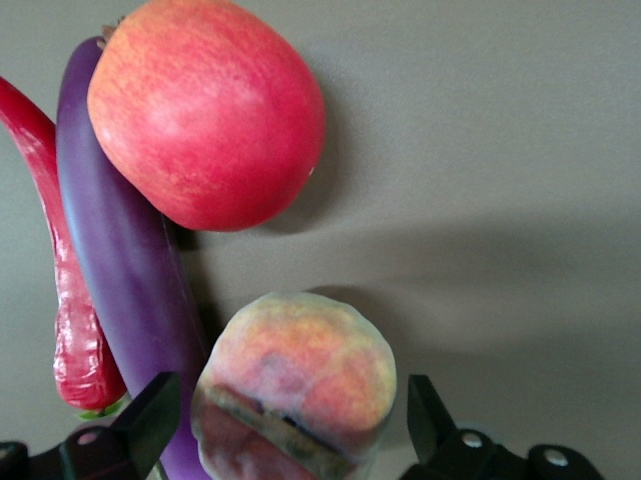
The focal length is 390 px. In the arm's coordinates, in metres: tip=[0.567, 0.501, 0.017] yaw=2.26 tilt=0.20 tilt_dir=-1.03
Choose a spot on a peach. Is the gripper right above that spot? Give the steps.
Peach: at (294, 395)
Where the gripper would land: (297, 382)
Gap right in the picture ≈ 0.011 m
Gap up in the picture ≈ 0.016 m (as if seen from straight overhead; perspective puts the point's pixel below the landing spot)
Picture right, in the arm's axes = (cos(yaw), sin(yaw)) = (cos(2.26), sin(2.26)) = (-0.636, 0.772)
Picture up, in the arm's axes = (-sin(yaw), cos(yaw)) = (-0.772, -0.636)
Move = gap right * picture right + gap up * picture up = 0.011 * (-0.636, 0.772) + 0.016 * (-0.772, -0.636) = (-0.019, -0.002) m
New position = tip + move = (0.567, 0.501) + (-0.019, -0.002) = (0.548, 0.499) m
Length of the move = sqrt((-0.019)^2 + (-0.002)^2) = 0.019 m
Lined up (within 0.02 m)? 0.019 < 0.02, so yes
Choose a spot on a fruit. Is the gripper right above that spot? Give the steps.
Fruit: at (207, 114)
Where the gripper would land: (297, 382)
Gap right in the picture ≈ -0.011 m
Gap up in the picture ≈ 0.100 m
Picture right, in the arm's axes = (cos(yaw), sin(yaw)) = (cos(2.26), sin(2.26)) = (-0.636, 0.772)
Picture up, in the arm's axes = (-sin(yaw), cos(yaw)) = (-0.772, -0.636)
Move = gap right * picture right + gap up * picture up = -0.011 * (-0.636, 0.772) + 0.100 * (-0.772, -0.636) = (-0.070, -0.072) m
New position = tip + move = (0.567, 0.501) + (-0.070, -0.072) = (0.497, 0.429) m
Length of the move = sqrt((-0.070)^2 + (-0.072)^2) = 0.100 m
Lined up (within 0.02 m)? 0.100 >= 0.02, so no
